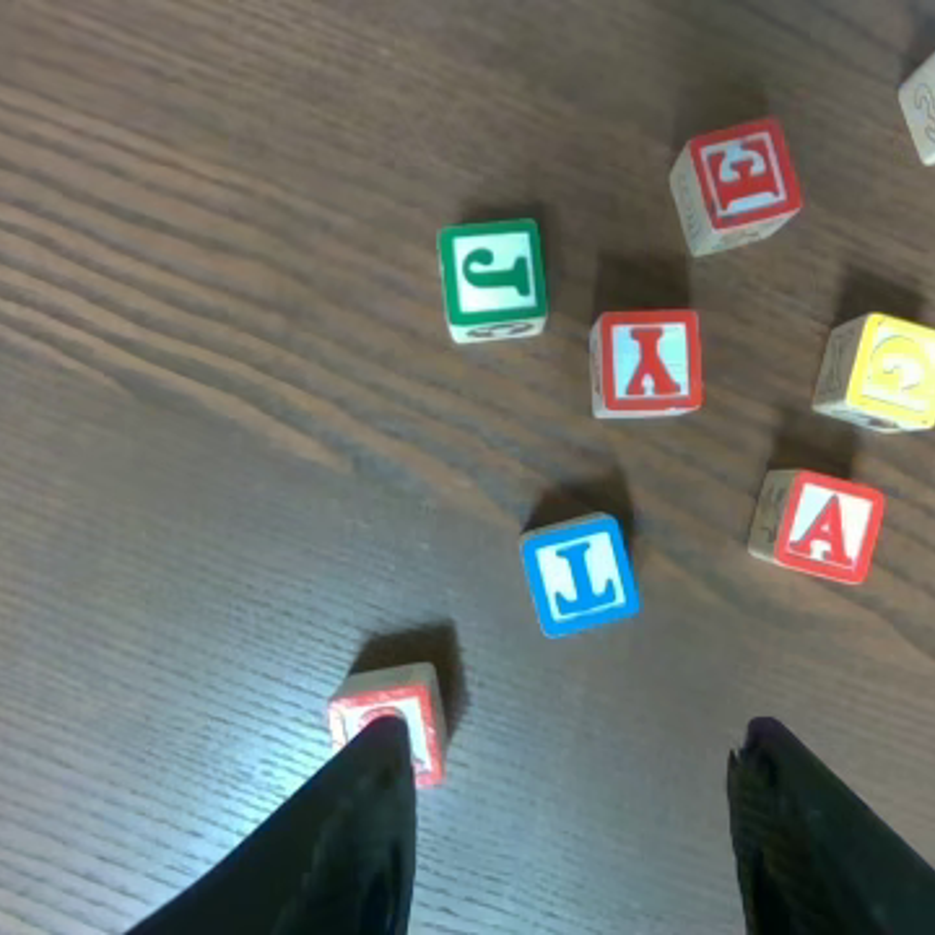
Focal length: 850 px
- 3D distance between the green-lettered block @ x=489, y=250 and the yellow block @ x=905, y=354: 5.2 inches
